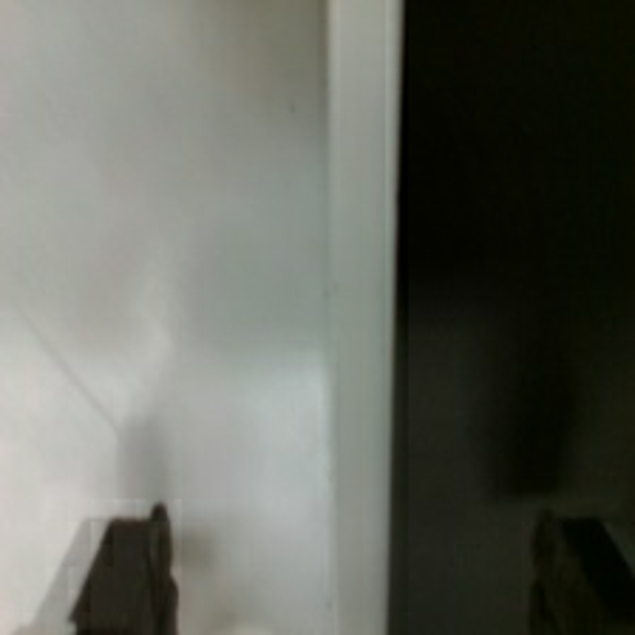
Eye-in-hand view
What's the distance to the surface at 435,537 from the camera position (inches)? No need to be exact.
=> 4 inches
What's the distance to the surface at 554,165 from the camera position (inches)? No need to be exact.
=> 3 inches
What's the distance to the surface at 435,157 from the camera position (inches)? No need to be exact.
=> 3 inches
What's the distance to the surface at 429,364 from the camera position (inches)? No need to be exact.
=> 3 inches
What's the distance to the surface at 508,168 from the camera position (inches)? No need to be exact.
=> 3 inches
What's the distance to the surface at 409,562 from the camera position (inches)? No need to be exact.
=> 4 inches
